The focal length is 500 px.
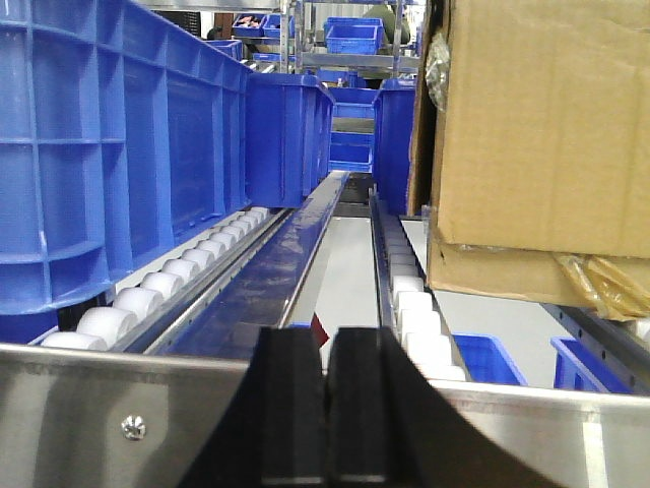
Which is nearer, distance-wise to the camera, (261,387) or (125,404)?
(261,387)

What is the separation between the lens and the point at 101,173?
27.6 cm

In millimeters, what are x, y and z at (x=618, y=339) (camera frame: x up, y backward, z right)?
(-67, -312, 180)

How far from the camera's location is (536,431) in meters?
0.19

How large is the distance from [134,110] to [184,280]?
0.12 metres

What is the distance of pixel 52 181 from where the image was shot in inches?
9.79

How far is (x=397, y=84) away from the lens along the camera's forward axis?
0.64 meters

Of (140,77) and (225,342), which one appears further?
(140,77)

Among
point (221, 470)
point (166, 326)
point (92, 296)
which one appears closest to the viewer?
point (221, 470)

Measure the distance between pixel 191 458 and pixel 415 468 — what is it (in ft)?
0.52

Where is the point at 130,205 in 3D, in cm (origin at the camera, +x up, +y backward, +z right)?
(1.5, -32.3, -12.4)

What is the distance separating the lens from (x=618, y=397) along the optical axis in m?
0.17

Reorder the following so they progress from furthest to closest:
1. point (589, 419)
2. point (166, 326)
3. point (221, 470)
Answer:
point (166, 326)
point (589, 419)
point (221, 470)

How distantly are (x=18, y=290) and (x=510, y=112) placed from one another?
27.4 cm

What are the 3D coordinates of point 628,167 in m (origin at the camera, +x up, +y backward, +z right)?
(0.035, -0.288, 0.172)

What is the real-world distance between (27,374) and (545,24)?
30.1 centimetres

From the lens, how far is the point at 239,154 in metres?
0.61

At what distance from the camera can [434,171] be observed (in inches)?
12.37

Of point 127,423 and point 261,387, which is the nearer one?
point 261,387

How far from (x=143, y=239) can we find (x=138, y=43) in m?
0.13

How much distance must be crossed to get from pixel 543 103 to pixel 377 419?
25.5 centimetres

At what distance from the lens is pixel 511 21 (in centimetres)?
28.1

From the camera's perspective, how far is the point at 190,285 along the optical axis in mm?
354
